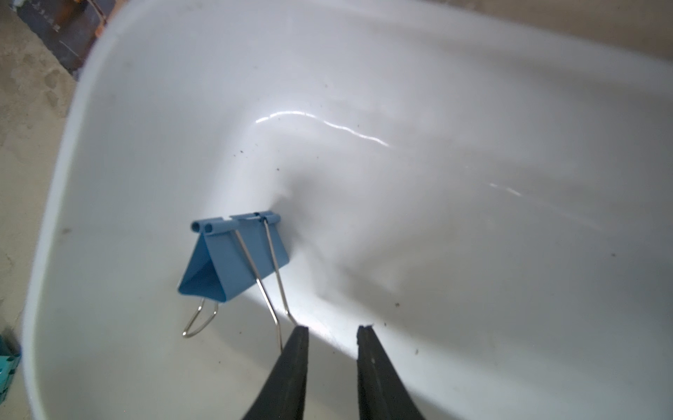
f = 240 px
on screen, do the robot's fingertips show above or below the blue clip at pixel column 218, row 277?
Below
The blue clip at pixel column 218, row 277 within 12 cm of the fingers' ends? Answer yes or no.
Yes
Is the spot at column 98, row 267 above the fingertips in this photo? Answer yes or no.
Yes
